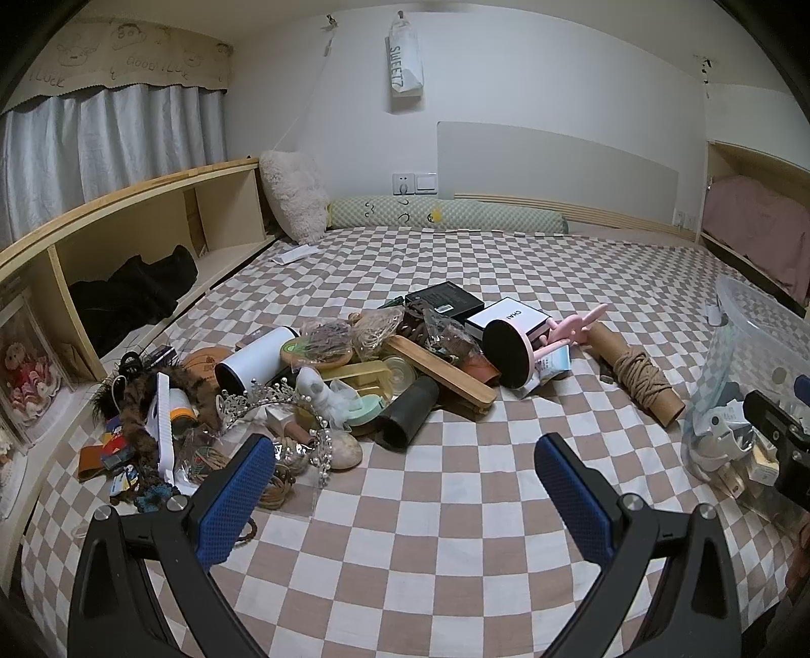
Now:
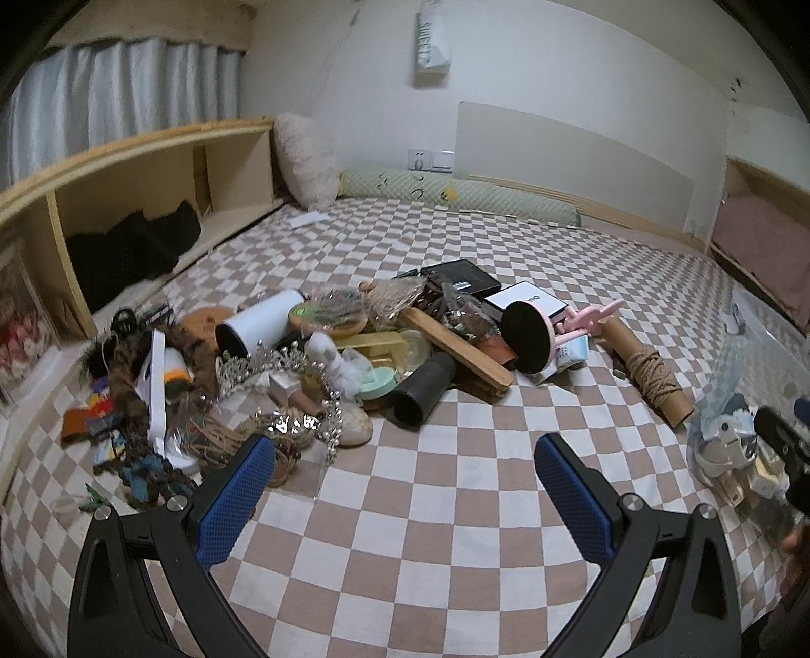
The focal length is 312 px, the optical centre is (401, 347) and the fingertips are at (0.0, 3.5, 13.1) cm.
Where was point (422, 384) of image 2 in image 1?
[405, 408]
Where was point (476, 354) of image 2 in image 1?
[458, 375]
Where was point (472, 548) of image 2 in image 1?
[456, 558]
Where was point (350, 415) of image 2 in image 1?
[340, 441]
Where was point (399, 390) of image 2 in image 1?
[383, 415]
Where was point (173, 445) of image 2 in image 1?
[181, 475]
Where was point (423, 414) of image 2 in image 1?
[408, 436]
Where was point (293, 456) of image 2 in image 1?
[288, 481]
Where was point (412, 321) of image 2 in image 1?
[396, 348]
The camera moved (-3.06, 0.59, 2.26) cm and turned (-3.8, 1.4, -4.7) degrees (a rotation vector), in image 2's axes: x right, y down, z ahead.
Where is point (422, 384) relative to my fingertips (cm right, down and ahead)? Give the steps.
In image 1: (405, 408)
Lens distortion: small
Without the rotation = (405, 408) rotated by (3.8, -1.4, 4.7) degrees = (393, 387)
Parallax in x = 393 - 422 = -29 px
Pixels from centre = 393 - 401 = -8 px
Depth = (focal length * move right - pixels from centre * move ahead) / parallax = (312 * (-3.06) - (-8) * 2.26) / (-29) = (-954.72 - (-18.08)) / (-29) = -936.64 / (-29) = 32.3 cm
Right of the camera = (x - centre x) * depth / focal length = (422 - 401) * 32.3 / 312 = 2.2 cm
Down from the camera = (y - centre y) * depth / focal length = (384 - 347) * 32.3 / 312 = 3.8 cm
From the fingertips = (right, down, depth) - fingertips = (2.2, 3.8, 32.3) - (0.0, 3.5, 13.1) = (2.2, 0.3, 19.2) cm
Between the fingers? no
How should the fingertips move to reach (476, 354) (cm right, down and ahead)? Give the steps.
In image 1: (458, 375)
Lens distortion: small
Without the rotation = (458, 375) rotated by (3.8, -1.4, 4.7) degrees = (448, 358)
Parallax in x = 448 - 476 = -28 px
Pixels from centre = 448 - 401 = 47 px
Depth = (focal length * move right - pixels from centre * move ahead) / parallax = (312 * (-3.06) - 47 * 2.26) / (-28) = (-954.72 - 106.22) / (-28) = -1060.94 / (-28) = 37.9 cm
Right of the camera = (x - centre x) * depth / focal length = (476 - 401) * 37.9 / 312 = 9.1 cm
Down from the camera = (y - centre y) * depth / focal length = (354 - 347) * 37.9 / 312 = 0.9 cm
From the fingertips = (right, down, depth) - fingertips = (9.1, 0.9, 37.9) - (0.0, 3.5, 13.1) = (9.1, -2.6, 24.8) cm
Between the fingers? no
